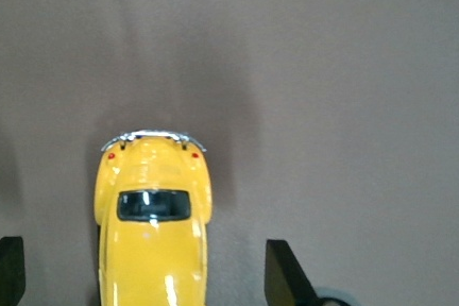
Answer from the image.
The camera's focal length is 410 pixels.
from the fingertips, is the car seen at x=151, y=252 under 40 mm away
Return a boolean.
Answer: True
